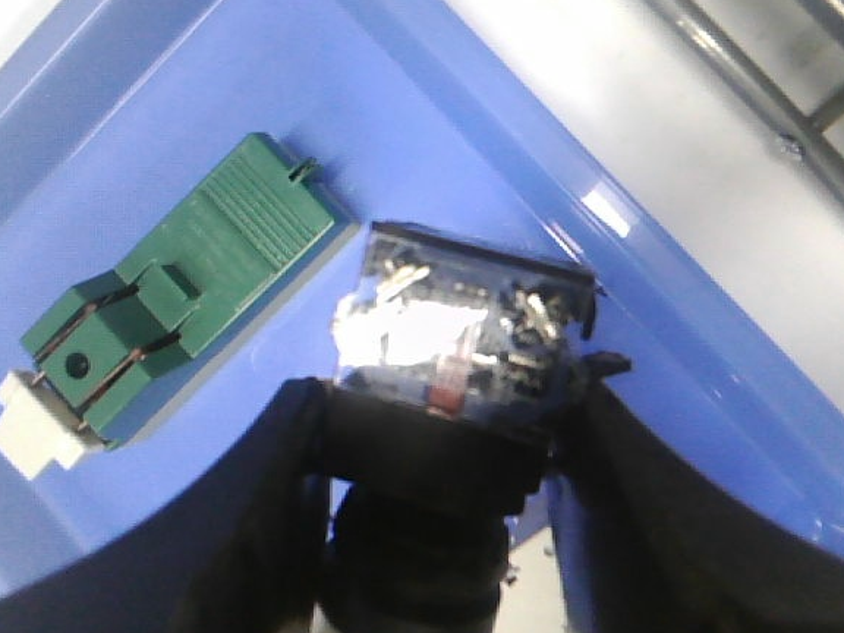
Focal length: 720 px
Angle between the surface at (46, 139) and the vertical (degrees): 28°
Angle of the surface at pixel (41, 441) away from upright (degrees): 84°
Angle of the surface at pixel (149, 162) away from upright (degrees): 86°
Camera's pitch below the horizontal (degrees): 81°
